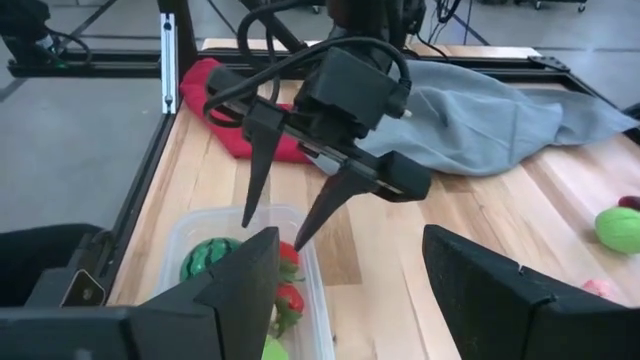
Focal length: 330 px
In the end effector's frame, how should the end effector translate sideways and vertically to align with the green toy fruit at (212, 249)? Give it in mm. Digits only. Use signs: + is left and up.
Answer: (+96, -82)
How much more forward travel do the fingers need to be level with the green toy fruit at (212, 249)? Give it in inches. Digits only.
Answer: 4.8
